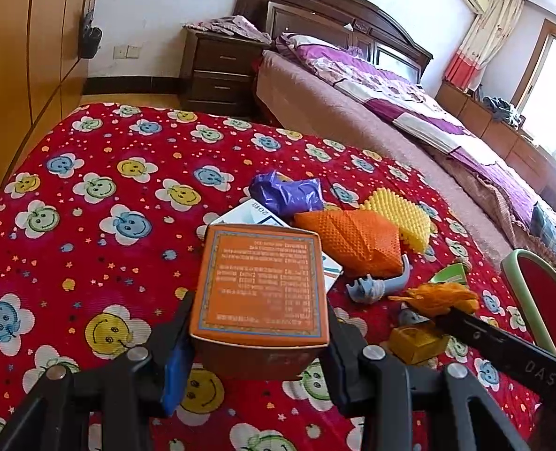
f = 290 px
Input: Which is farther from the spot the photo was taken from, the spot at pixel column 257, row 22 or the spot at pixel column 184, row 280?
Output: spot at pixel column 257, row 22
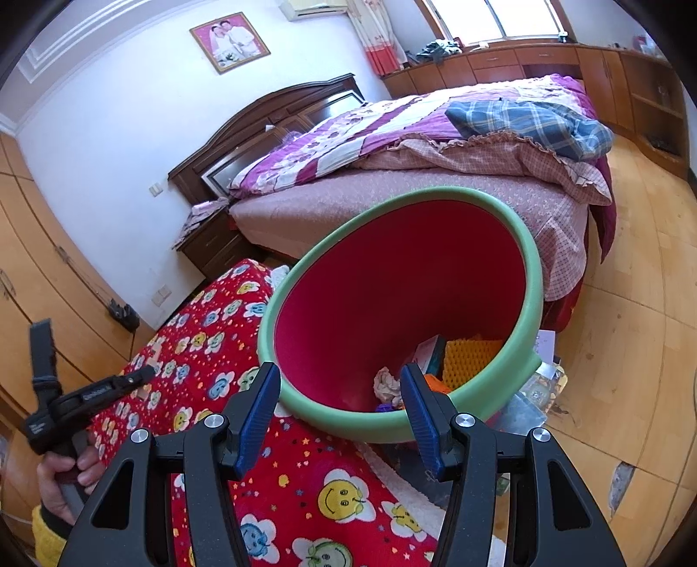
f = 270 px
Input: Which is farther from the spot the photo was taken from, the spot at pixel column 257, row 278 or the spot at pixel column 253, row 174?
Output: spot at pixel column 253, row 174
